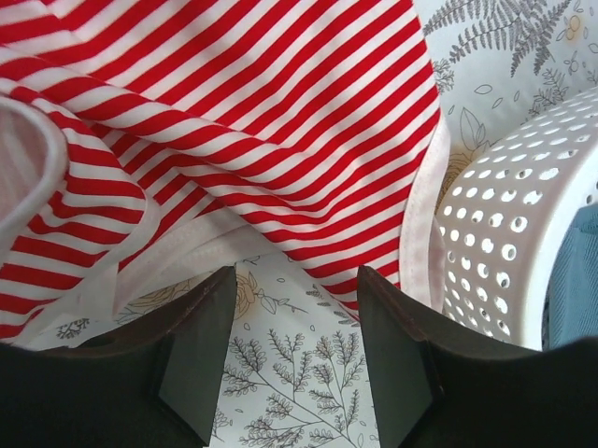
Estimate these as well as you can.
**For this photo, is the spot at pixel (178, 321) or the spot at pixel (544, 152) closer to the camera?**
spot at pixel (178, 321)

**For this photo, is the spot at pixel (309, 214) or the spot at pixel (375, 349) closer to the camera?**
spot at pixel (375, 349)

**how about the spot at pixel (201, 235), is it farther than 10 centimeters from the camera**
Yes.

